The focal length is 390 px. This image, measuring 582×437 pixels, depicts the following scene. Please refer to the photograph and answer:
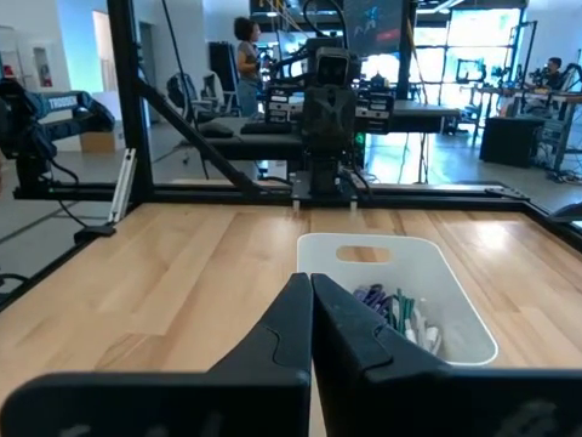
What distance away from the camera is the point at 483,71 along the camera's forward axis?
424.4 cm

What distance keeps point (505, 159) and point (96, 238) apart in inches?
188.95

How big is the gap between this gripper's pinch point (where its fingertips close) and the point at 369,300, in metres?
0.298

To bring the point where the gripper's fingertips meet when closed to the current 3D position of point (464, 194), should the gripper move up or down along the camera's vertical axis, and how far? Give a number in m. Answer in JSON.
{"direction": "up", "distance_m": 0.066}

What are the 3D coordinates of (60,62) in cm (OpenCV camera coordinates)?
(-246.1, -165.8, 407.8)

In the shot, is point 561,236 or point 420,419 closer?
point 420,419

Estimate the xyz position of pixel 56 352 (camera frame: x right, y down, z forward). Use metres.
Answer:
(-0.216, 0.123, 0.350)

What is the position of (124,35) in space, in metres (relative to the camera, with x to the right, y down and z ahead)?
(-0.289, -0.316, 0.669)

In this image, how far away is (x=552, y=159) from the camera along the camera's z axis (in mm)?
4358

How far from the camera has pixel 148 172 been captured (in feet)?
2.524

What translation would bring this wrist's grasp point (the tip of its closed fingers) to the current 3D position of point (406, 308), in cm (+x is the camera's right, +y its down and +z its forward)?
(10.3, 6.6, 26.7)

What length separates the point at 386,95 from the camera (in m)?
0.594

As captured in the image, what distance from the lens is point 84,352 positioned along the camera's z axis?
0.351 metres

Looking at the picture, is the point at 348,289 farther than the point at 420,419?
Yes

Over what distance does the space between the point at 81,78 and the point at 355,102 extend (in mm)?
4741

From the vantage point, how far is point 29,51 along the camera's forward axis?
3.983m

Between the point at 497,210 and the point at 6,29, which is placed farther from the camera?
the point at 6,29

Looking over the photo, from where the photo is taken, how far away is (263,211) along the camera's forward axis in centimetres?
73.4

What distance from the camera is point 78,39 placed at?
4.271 meters

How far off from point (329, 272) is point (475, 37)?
4666 millimetres

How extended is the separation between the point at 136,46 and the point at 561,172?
448.9 centimetres

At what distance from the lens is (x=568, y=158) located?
170.50 inches

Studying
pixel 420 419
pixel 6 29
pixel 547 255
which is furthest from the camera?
pixel 6 29

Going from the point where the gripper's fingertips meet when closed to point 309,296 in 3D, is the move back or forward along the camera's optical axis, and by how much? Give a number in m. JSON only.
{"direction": "back", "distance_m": 0.021}

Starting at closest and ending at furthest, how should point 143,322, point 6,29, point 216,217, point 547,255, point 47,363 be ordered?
point 47,363
point 143,322
point 547,255
point 216,217
point 6,29

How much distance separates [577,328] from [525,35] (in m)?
4.767
